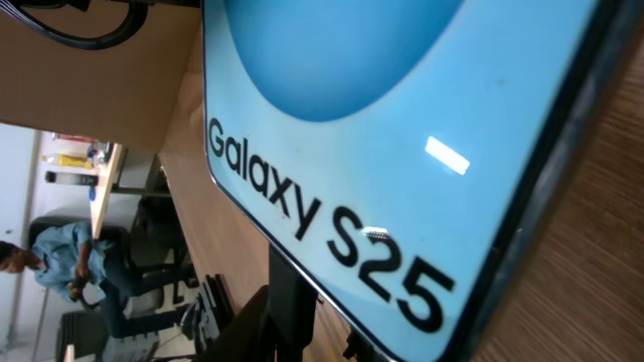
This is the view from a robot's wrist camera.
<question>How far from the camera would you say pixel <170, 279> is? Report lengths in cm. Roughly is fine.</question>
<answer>around 222 cm</answer>
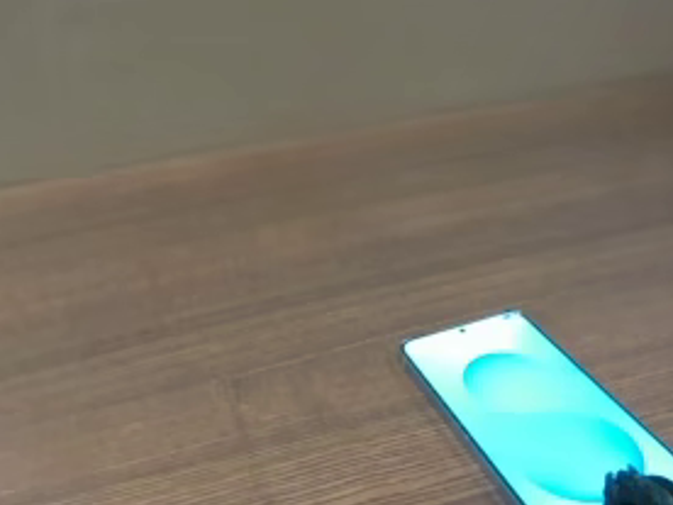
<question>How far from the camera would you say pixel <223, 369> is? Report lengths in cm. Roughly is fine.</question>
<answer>around 40 cm</answer>
